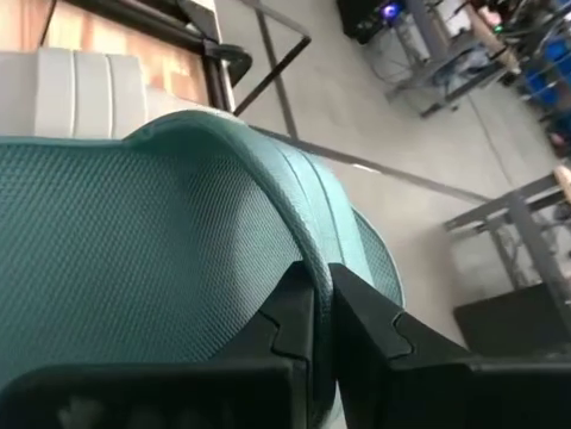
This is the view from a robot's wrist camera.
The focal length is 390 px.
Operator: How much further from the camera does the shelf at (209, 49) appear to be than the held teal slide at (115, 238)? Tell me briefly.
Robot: by 0.40 m
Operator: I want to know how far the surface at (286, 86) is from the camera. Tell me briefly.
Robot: Close to 2.21 m.
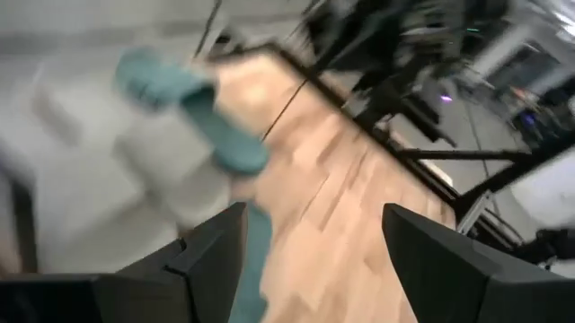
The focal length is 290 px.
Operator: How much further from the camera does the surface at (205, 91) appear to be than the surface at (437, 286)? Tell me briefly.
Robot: by 0.34 m
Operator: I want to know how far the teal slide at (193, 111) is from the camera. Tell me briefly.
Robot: Close to 0.42 m.
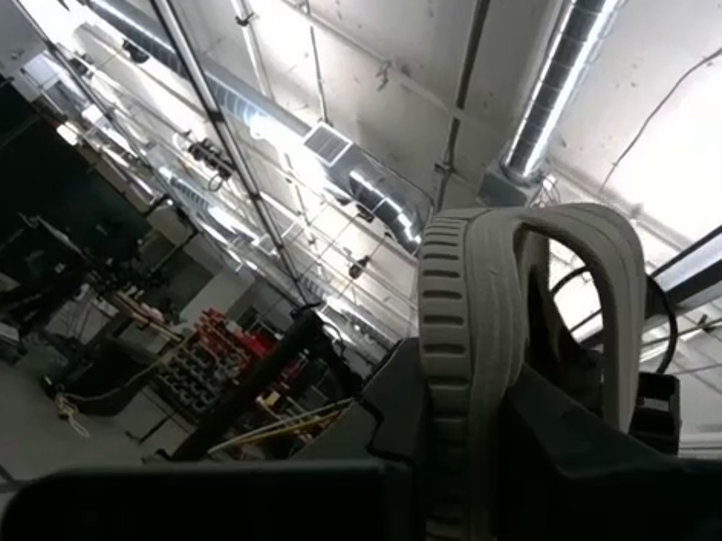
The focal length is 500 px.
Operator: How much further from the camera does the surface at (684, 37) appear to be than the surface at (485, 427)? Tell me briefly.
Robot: by 1.81 m
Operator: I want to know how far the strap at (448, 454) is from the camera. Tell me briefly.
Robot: Close to 0.08 m.
